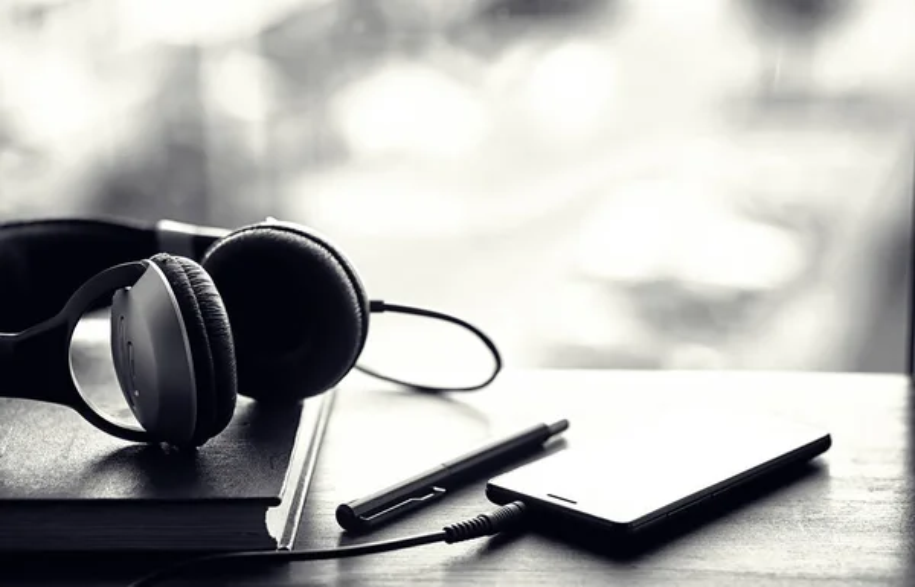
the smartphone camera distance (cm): 67.8
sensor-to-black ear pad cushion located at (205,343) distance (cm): 63.2
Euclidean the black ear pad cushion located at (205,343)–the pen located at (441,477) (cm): 11.4
